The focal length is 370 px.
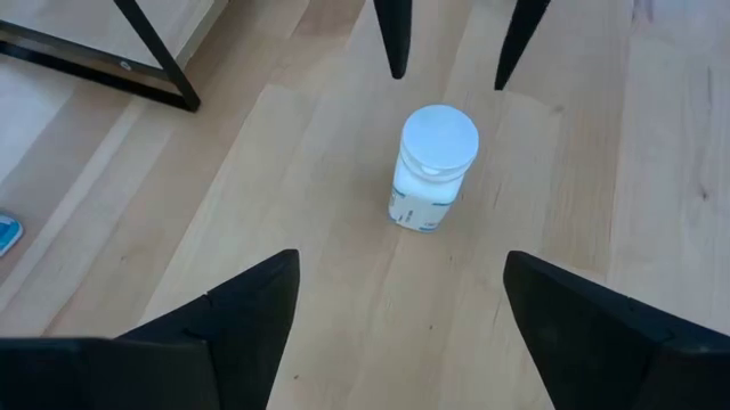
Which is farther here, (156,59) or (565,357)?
(156,59)

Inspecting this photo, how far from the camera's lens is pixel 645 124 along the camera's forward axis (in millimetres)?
292

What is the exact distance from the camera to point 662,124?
292 mm

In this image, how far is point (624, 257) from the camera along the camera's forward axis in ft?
0.83

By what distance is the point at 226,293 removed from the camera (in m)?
0.08

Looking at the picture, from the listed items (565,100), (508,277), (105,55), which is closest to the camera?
(508,277)

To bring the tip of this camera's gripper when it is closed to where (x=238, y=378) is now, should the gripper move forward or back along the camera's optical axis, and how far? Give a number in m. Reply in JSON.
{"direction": "back", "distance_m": 0.038}

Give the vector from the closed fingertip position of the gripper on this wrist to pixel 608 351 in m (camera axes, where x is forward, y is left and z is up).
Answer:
(-0.044, -0.033, -0.007)

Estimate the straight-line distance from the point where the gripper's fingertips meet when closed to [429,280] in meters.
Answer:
0.14

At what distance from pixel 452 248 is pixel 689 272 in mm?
163

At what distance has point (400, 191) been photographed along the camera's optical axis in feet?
0.69

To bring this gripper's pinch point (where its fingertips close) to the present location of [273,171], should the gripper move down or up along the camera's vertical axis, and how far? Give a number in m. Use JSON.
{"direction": "up", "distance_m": 0.046}

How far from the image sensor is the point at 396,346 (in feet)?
0.75

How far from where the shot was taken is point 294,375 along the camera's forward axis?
8.75 inches

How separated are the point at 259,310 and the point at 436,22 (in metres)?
0.32

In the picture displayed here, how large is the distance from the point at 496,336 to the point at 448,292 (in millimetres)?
40

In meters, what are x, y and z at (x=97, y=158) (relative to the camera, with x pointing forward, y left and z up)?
(0.272, 0.202, 0.037)

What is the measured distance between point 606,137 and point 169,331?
32.5cm

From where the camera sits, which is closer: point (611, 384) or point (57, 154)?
point (611, 384)

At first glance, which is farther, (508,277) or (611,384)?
(508,277)

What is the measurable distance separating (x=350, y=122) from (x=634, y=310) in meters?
0.24

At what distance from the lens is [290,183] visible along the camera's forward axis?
0.878 ft

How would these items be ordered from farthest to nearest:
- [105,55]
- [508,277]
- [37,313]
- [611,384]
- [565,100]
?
[565,100]
[105,55]
[37,313]
[508,277]
[611,384]

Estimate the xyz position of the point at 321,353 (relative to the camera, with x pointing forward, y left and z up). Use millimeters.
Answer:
(227, 29, -90)

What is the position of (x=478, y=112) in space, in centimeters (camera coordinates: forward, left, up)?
(29.3, -8.8, 7.7)

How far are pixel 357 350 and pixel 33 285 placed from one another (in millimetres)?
215

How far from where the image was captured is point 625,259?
25.2cm
